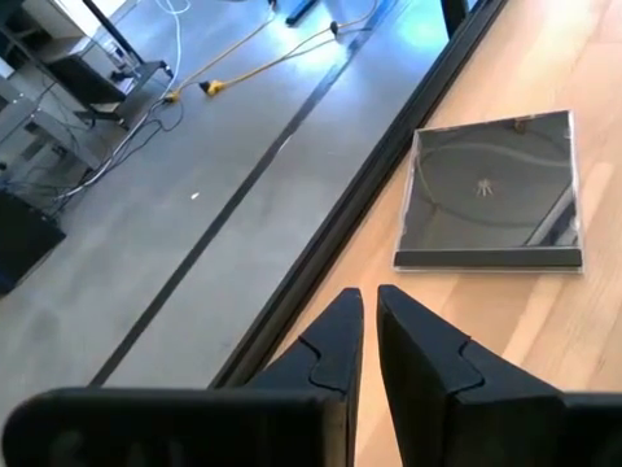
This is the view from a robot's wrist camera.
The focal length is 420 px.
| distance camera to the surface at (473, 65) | 41 centimeters |
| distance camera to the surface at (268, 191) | 191 centimeters |
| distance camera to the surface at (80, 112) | 314 centimeters |
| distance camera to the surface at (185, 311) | 169 centimeters |
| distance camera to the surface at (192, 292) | 174 centimeters |
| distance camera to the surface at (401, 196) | 36 centimeters |
